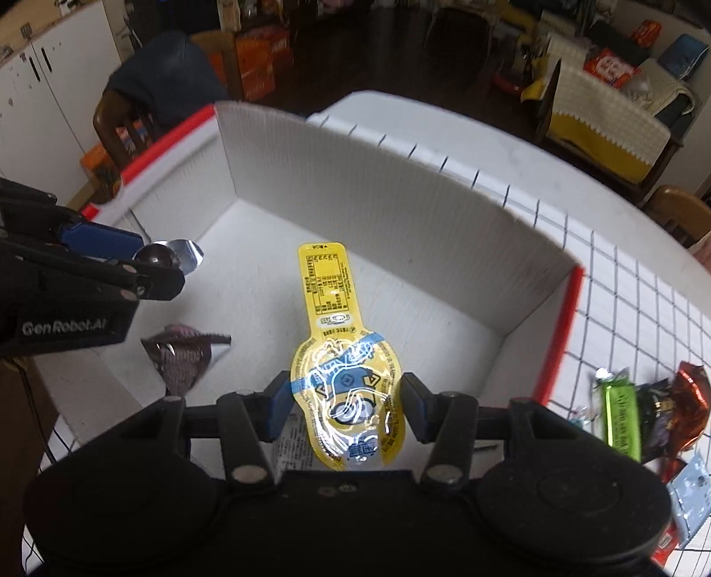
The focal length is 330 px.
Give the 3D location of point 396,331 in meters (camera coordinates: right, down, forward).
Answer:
(0.035, 0.022, 0.239)

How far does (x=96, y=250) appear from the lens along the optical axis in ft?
0.459

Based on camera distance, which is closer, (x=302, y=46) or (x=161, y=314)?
(x=161, y=314)

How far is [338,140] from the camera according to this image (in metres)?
0.188

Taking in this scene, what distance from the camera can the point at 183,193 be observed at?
0.757 feet

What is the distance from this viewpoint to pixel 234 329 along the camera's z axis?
0.239 m

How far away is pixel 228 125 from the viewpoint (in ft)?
0.729

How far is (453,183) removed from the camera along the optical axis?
166 millimetres

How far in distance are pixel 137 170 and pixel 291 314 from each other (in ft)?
0.512

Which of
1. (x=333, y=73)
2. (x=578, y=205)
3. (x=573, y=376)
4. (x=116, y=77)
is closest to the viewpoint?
(x=573, y=376)

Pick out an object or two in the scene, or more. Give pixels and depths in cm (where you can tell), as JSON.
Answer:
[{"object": "green bar", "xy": [620, 415], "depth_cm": 18.9}, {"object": "dark crinkled wrapper", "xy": [185, 357], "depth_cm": 19.9}, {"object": "yellow cartoon jelly pack", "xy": [342, 377], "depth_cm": 14.2}, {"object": "blue packet", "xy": [689, 493]}]

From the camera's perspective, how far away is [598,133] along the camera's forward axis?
1.174m

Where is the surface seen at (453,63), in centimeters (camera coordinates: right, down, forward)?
(82.1, -185.3, 198.6)

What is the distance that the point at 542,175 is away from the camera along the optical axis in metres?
0.335

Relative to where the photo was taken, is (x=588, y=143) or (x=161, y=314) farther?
(x=588, y=143)

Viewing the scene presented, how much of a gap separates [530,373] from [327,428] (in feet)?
0.324

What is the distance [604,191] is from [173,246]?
1.644 ft

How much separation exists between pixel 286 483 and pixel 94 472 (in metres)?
0.040
